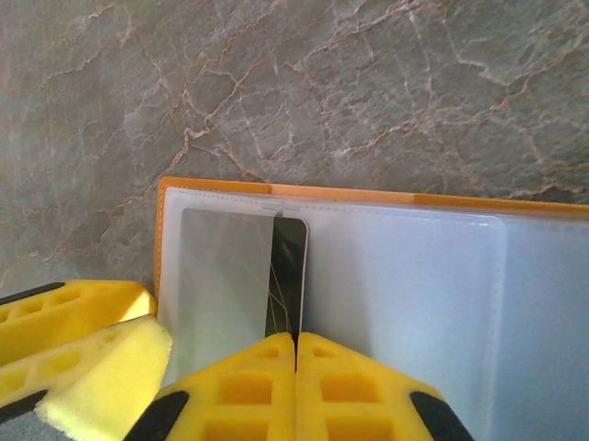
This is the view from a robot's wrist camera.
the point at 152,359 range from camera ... 11 cm
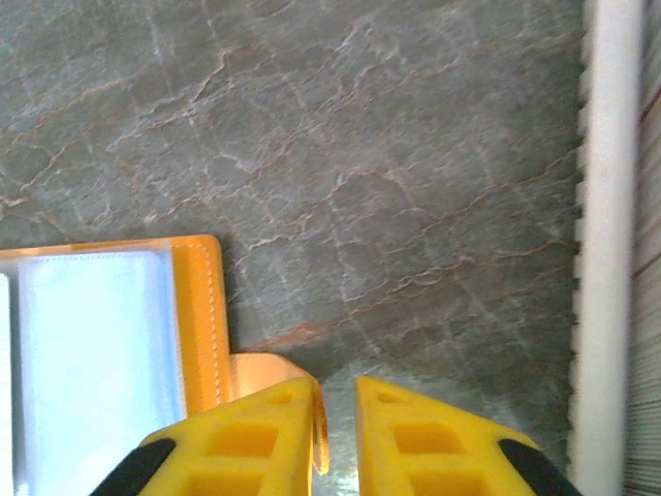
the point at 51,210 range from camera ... 15 cm
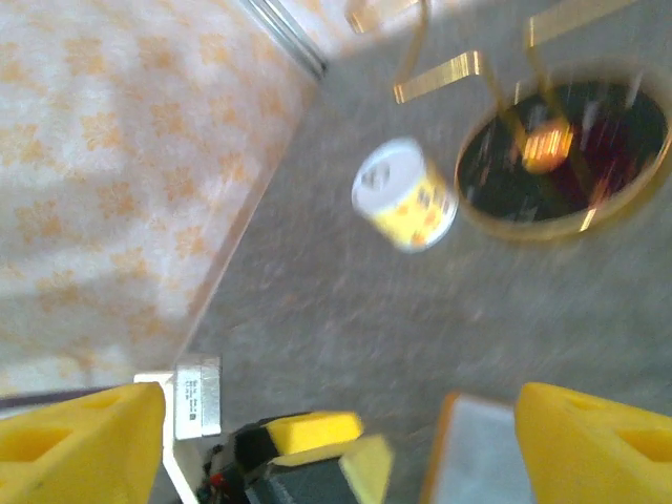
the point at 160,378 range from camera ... 22 cm
